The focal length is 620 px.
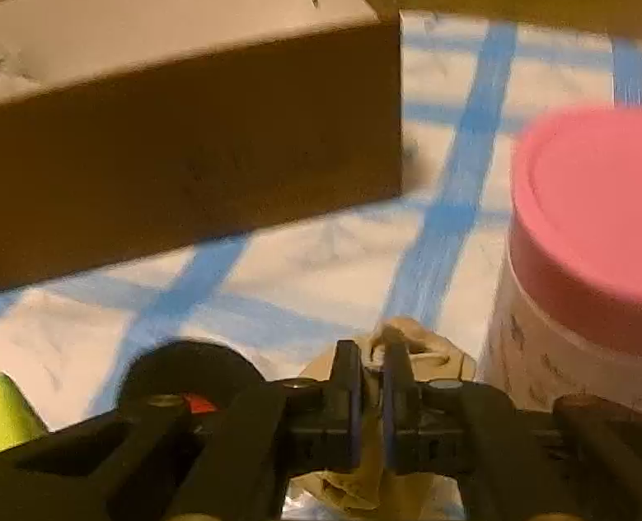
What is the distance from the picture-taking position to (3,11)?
1.445 feet

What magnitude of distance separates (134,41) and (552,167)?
1.407 ft

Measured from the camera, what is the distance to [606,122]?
0.184 meters

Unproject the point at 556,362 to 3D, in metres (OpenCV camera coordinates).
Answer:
(0.070, 0.032, 0.174)

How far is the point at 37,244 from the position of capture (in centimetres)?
32.3

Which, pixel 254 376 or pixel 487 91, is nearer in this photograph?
pixel 254 376

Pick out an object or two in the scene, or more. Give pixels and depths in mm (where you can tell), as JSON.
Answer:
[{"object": "open brown box", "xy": [128, 146], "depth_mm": 297}, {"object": "blue checked tabletop", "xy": [458, 179], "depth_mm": 381}, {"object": "thin tan stocking", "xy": [417, 343]}]

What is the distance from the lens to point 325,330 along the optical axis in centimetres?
30.3

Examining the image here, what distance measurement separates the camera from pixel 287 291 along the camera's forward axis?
32.3 centimetres

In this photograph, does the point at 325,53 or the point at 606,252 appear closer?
the point at 606,252

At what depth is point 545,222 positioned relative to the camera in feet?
0.507

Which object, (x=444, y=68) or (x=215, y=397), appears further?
(x=444, y=68)

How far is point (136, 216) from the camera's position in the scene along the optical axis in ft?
1.082

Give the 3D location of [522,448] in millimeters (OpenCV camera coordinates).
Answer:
(28, 27, 81)

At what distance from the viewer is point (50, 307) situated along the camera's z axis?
328 mm

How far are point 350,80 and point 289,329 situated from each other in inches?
5.11

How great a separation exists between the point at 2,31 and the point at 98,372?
13.23 inches

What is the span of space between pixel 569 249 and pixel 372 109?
0.640 ft
